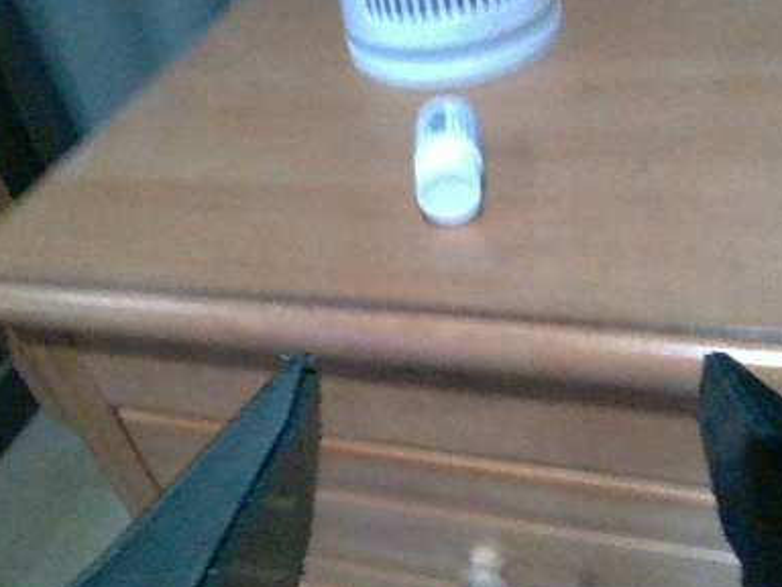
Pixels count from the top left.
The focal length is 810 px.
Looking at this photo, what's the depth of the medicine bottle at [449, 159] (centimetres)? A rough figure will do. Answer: 32 cm, roughly.
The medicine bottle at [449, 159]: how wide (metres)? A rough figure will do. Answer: About 0.03 m.
